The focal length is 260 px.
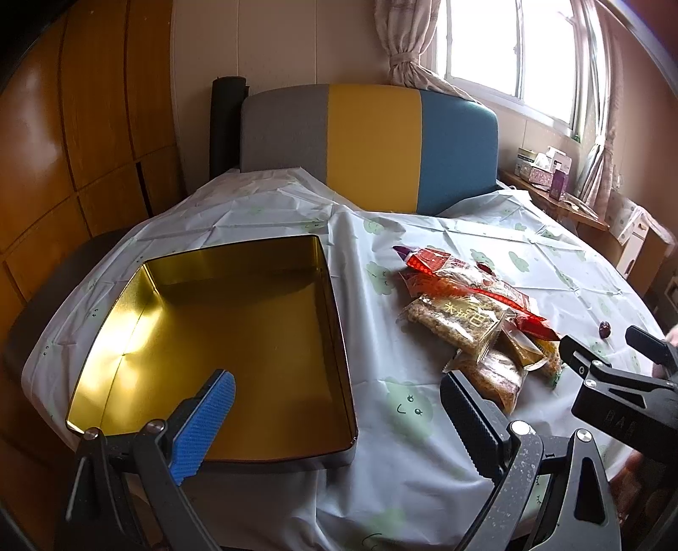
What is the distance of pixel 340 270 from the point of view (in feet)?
1.185

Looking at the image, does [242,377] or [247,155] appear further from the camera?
[247,155]

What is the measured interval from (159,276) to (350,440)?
0.350m

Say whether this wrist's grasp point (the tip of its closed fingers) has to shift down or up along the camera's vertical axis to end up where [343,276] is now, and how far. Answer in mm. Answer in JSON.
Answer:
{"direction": "up", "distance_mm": 61}

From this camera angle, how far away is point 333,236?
1.383ft

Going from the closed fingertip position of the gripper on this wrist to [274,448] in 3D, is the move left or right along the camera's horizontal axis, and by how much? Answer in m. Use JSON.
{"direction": "left", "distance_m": 0.051}

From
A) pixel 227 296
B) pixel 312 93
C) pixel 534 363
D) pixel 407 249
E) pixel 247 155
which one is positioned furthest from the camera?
pixel 247 155

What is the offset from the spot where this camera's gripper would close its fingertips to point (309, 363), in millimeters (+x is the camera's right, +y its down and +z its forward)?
(-27, 32, 119)

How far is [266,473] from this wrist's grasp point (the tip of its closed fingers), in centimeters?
11.5

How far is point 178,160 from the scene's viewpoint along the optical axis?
1136mm

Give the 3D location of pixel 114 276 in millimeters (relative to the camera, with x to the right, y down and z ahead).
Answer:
(-445, -39, 378)

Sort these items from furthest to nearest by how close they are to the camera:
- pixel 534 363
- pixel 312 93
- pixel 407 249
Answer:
pixel 312 93, pixel 407 249, pixel 534 363

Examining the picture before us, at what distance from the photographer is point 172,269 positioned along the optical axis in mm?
332

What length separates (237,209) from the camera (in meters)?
0.538

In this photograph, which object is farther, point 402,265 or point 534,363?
point 402,265

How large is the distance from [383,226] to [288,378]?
1.139ft

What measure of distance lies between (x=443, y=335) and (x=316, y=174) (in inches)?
35.43

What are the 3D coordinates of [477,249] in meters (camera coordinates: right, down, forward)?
(0.266, -0.087, 0.436)

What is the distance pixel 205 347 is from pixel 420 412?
233mm

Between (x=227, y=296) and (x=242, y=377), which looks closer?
(x=242, y=377)

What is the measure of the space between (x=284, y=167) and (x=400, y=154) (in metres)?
0.467

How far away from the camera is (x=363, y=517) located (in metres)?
0.140

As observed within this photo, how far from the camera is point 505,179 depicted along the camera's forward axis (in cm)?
105.2

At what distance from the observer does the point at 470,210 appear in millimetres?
903

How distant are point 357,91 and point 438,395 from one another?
1.067m

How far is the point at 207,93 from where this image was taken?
936 mm

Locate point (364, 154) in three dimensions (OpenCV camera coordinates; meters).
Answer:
(0.108, -0.549, 0.906)
